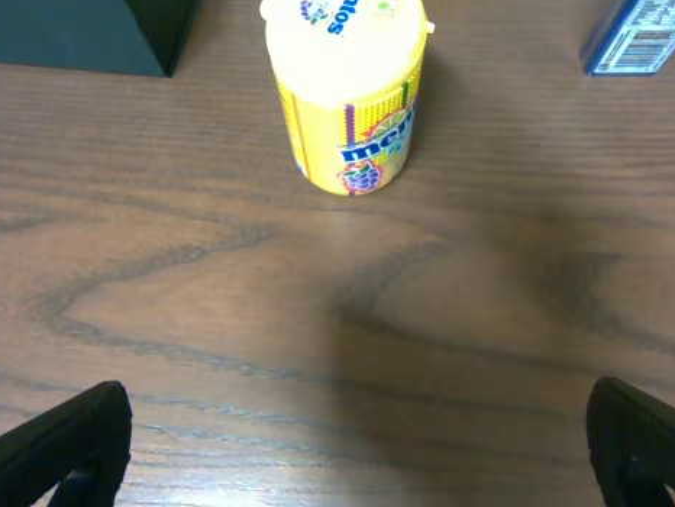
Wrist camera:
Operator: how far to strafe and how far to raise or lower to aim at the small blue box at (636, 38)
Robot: 139mm to the right; 68mm up.
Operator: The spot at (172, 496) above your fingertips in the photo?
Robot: No.
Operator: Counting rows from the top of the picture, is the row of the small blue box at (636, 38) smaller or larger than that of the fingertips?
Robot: Smaller.
